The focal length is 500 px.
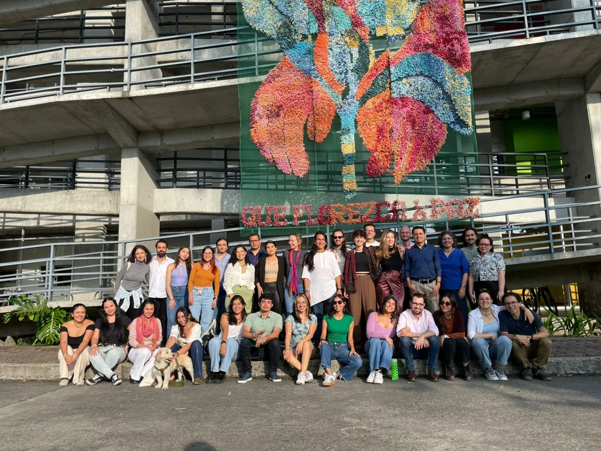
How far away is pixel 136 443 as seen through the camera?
3578mm

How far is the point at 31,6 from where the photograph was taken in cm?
1377

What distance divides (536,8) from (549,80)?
669cm

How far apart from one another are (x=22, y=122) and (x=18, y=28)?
8690 mm

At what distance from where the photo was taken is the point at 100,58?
1161cm

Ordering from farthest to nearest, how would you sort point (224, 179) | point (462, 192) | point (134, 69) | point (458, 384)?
point (224, 179), point (134, 69), point (462, 192), point (458, 384)

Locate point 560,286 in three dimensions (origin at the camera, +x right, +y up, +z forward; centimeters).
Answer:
(835, -197, 1606)

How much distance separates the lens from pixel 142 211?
13.1 meters

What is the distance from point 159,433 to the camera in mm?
3814

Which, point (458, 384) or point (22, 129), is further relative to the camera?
point (22, 129)

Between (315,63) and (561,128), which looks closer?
(315,63)

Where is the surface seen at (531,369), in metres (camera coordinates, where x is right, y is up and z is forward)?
(2.63, -1.64, 5.68)

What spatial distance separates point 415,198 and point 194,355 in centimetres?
496

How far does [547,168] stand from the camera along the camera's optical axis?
13.9 meters

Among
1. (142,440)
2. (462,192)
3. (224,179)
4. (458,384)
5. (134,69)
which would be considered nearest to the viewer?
(142,440)

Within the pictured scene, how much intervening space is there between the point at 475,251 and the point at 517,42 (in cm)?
573

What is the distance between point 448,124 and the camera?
9.22 metres

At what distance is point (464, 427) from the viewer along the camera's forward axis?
12.3ft

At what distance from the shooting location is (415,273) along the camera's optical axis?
6.46 m

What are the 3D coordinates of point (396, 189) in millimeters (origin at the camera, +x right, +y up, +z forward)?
(1757, 663, 9125)

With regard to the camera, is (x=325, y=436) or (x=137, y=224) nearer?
(x=325, y=436)

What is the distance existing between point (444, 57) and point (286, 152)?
3.45 m

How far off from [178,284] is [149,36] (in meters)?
9.12
